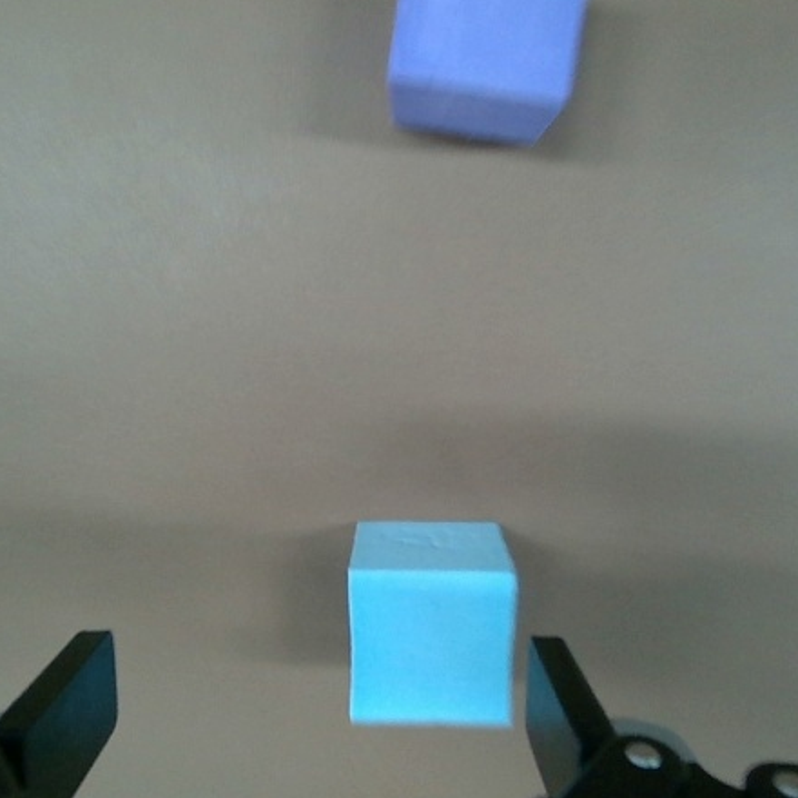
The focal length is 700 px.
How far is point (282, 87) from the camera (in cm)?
28.7
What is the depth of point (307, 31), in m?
0.284
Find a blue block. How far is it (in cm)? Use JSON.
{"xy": [432, 584], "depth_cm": 24.9}
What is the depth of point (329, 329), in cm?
30.0
